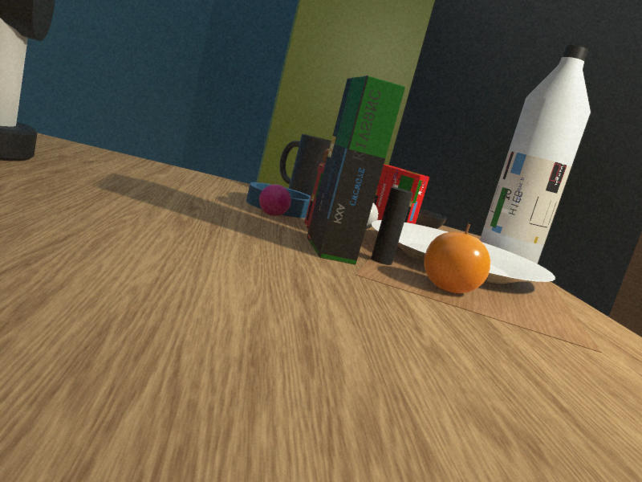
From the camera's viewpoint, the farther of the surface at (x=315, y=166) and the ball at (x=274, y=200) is the surface at (x=315, y=166).
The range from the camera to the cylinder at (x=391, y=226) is 22.6 inches.
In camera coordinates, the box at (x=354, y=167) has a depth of 20.7 inches.
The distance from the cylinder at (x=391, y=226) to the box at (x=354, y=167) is 3.3 inches.
